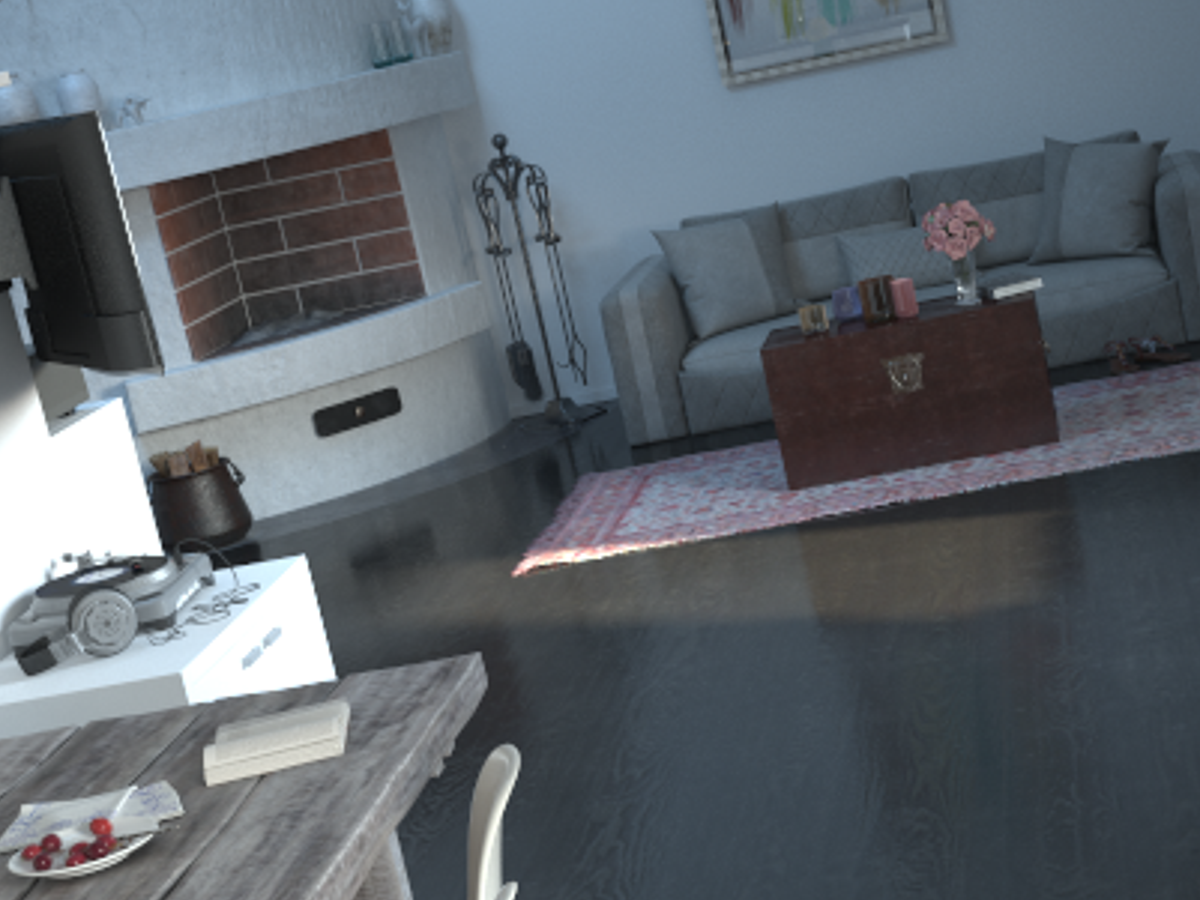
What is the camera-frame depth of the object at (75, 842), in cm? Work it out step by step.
Opposite edges: (14, 872), (124, 841)
Physical size across the view: about 15.5 cm
Apparent size = sqrt((124 - 14)^2 + (872 - 841)^2) = 114 px
Focal length: about 2650 px
Depth = focal length * physical size / apparent size = 2650 * 15.5 / 114 = 360.3 cm
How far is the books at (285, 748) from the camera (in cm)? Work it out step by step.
Opposite edges: (203, 759), (348, 725)
Physical size across the view: about 22.3 cm
Apparent size = sqrt((348 - 203)^2 + (759 - 725)^2) = 149 px
Depth = focal length * physical size / apparent size = 2650 * 22.3 / 149 = 396.6 cm
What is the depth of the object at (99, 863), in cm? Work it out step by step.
Opposite edges: (6, 856), (141, 849)
Physical size across the view: about 18.4 cm
Apparent size = sqrt((141 - 6)^2 + (856 - 849)^2) = 135 px
Depth = focal length * physical size / apparent size = 2650 * 18.4 / 135 = 361.2 cm
